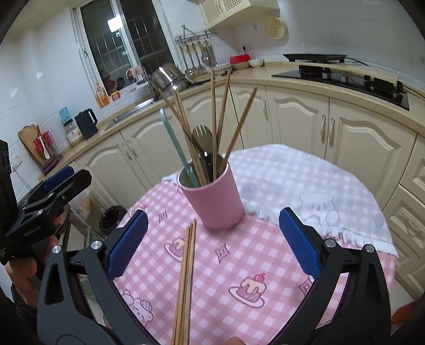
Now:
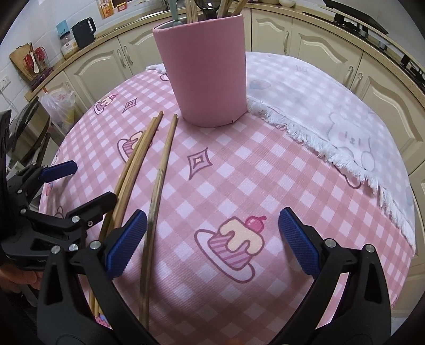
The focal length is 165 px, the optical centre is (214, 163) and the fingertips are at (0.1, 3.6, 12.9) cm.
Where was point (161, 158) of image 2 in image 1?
[199, 254]
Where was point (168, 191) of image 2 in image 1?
[208, 271]
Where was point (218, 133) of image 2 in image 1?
[229, 233]
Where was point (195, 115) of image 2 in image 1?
[214, 225]
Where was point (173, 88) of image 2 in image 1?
[197, 213]
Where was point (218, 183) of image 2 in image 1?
[235, 262]
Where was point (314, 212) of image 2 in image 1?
[292, 264]
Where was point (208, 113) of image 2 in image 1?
[221, 224]
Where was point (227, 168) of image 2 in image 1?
[239, 253]
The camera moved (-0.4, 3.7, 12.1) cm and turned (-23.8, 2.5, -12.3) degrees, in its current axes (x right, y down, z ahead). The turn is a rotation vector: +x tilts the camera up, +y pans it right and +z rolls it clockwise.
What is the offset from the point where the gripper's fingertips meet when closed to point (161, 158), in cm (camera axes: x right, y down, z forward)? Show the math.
Match in image 1: (199, 254)
Lens distortion: too large to triangulate
Depth by eye ≈ 15.7 cm
Right of the camera ≈ -5.2 cm
Down from the camera ≈ -0.5 cm
Offset = (right, down, depth) - fingertips = (-5.2, -0.5, 15.7) - (0.1, 3.6, 12.9) = (-5.3, -4.1, 2.8) cm
Would the fingertips close on that exact spot? no
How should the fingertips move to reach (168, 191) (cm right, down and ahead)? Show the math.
Match in image 1: (208, 271)
Lens distortion: too large to triangulate
Depth by eye ≈ 13.9 cm
Right of the camera ≈ -4.0 cm
Down from the camera ≈ 2.5 cm
Offset = (right, down, depth) - fingertips = (-4.0, 2.5, 13.9) - (0.1, 3.6, 12.9) = (-4.1, -1.1, 1.0) cm
Would the fingertips close on that exact spot? maybe
